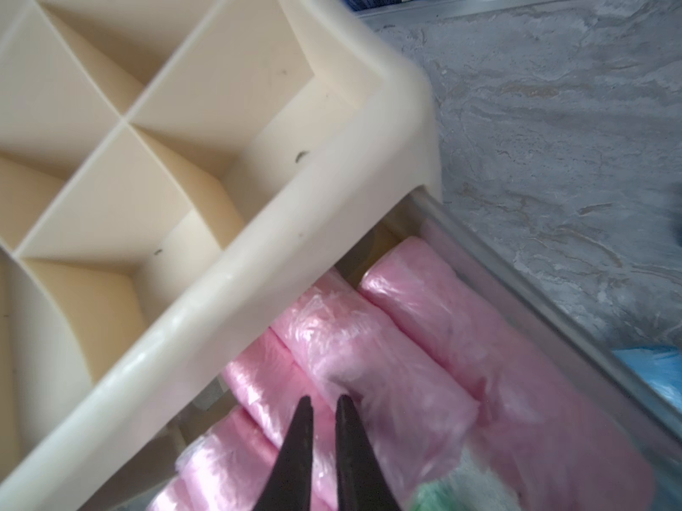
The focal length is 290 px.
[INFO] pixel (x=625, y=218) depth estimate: 252 millimeters
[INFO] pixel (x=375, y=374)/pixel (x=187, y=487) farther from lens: Pixel (x=187, y=487)
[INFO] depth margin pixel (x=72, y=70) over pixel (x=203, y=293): 27 millimeters
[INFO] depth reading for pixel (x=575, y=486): 83 millimeters
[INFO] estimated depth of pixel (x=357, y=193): 67 millimeters
